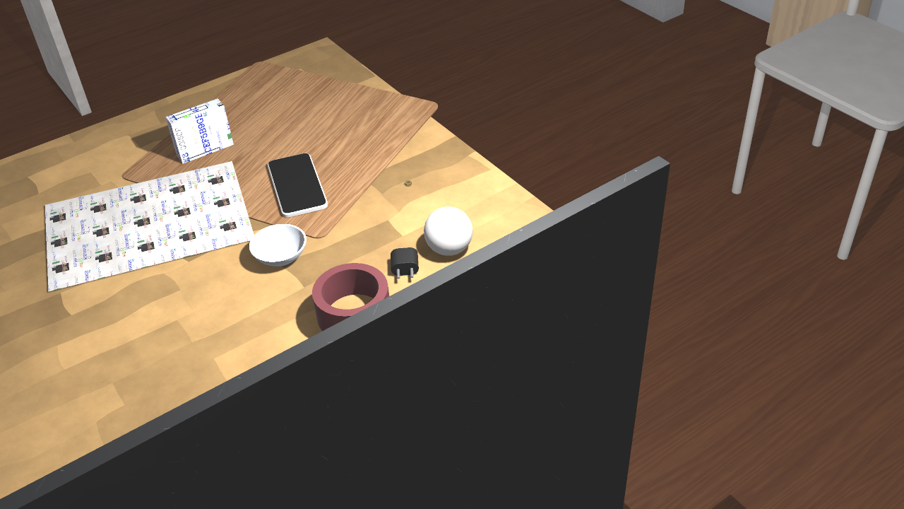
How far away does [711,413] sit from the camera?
88.51 inches

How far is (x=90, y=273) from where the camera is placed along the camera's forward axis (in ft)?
4.458

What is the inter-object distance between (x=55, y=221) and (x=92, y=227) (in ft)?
0.214

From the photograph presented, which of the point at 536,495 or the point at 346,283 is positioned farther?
the point at 536,495

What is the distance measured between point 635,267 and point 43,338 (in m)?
0.802

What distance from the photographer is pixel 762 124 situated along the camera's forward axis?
3.114 metres

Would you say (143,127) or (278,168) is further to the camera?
(143,127)

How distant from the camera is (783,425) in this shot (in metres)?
2.214

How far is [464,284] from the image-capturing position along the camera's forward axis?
41.36 inches

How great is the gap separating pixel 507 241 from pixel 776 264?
69.31 inches

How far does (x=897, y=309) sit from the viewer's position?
2472 mm

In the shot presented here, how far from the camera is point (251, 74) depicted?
174.9 centimetres

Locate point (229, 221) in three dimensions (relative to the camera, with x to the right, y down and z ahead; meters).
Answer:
(-0.339, -0.050, 1.433)

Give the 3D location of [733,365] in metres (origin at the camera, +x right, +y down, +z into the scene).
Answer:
(0.704, 0.278, 2.355)

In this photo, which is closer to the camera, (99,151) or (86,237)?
(86,237)

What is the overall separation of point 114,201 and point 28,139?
2.018 metres

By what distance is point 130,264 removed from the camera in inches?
53.98
